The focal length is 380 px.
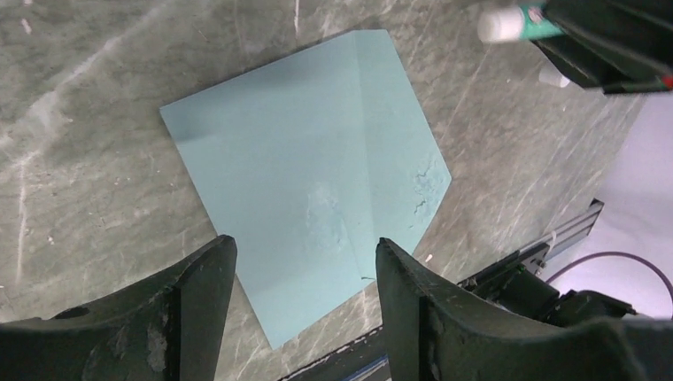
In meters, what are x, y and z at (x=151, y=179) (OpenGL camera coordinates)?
(-0.091, 0.005, -0.183)

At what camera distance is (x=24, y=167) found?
0.487 feet

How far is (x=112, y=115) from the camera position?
160 millimetres

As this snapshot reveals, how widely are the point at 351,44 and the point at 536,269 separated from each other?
1.780ft

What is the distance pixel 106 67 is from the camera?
0.15m

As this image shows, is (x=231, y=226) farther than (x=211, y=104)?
Yes

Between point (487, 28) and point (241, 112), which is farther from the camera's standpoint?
point (487, 28)

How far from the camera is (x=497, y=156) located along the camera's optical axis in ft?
1.25

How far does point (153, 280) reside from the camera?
0.313 feet

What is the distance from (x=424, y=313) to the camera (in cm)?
8.1

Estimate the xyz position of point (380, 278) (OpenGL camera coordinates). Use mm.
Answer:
(15, -31, -134)

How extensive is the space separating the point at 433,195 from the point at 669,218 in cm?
58.6

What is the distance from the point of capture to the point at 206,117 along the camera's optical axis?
18.4cm

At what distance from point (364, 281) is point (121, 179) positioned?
226 millimetres

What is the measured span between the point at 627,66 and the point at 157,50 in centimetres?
25.8

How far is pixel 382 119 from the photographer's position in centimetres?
24.5

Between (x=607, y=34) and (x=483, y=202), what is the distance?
216mm

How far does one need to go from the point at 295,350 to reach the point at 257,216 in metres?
0.16

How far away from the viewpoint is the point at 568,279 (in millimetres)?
787

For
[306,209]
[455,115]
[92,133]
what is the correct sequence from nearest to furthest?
[92,133] < [306,209] < [455,115]

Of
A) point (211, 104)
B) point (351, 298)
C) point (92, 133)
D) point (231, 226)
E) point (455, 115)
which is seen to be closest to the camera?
point (92, 133)

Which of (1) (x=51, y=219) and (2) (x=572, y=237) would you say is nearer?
(1) (x=51, y=219)

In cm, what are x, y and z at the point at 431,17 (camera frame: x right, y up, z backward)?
(6.0, 10.9, -24.4)
